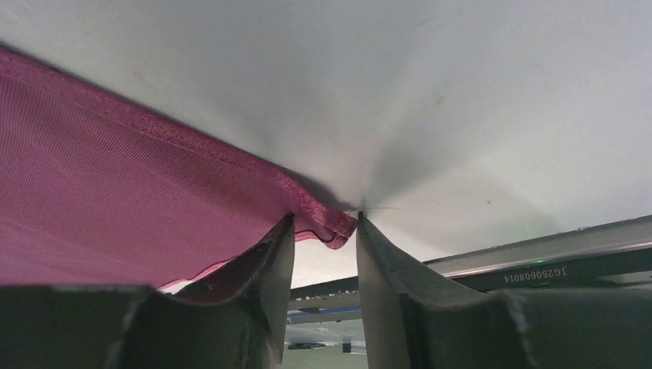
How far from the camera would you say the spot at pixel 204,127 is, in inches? 3.6 in.
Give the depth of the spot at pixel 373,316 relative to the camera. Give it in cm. 10.5 cm.
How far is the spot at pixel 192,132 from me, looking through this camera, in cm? 9.3 cm.
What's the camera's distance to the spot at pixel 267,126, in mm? 90 mm.
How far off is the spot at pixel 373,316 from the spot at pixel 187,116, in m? 0.081 m.
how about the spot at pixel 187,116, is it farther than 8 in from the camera No.
